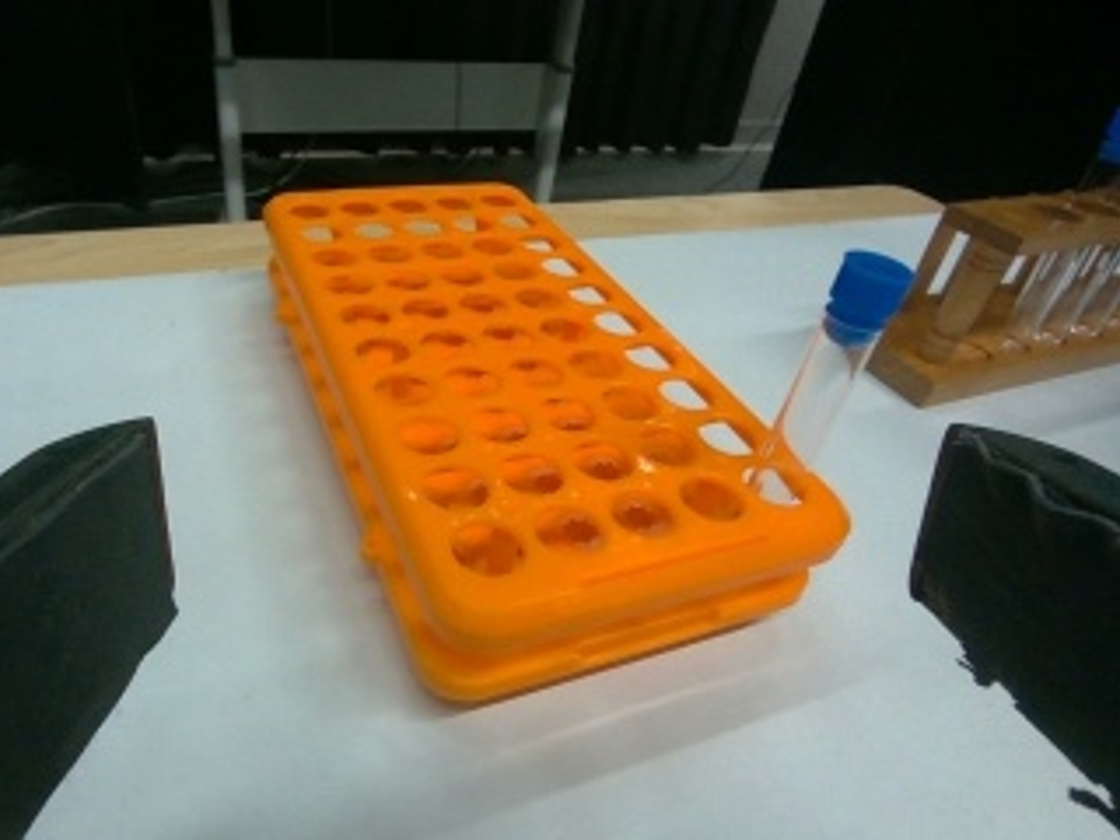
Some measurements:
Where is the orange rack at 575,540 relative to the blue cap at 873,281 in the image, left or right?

Left.

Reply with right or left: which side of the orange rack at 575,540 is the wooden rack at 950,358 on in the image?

Right.

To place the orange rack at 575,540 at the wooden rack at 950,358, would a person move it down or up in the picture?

Up.

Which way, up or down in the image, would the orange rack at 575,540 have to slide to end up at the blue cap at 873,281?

Up.

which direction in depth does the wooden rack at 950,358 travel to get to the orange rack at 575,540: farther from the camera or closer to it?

Closer.

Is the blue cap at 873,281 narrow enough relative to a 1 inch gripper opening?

Yes.

